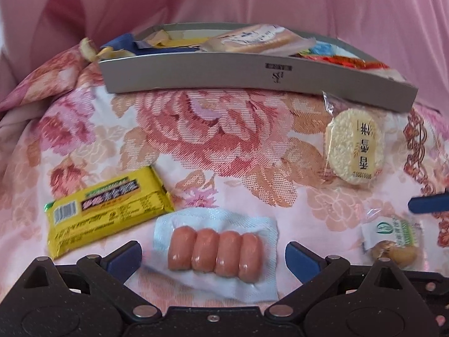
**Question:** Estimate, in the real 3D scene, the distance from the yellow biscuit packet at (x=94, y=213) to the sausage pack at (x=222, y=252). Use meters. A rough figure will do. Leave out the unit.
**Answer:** 0.10

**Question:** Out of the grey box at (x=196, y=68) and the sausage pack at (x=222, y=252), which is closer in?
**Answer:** sausage pack

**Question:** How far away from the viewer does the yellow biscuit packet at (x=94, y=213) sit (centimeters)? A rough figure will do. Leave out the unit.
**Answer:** 16

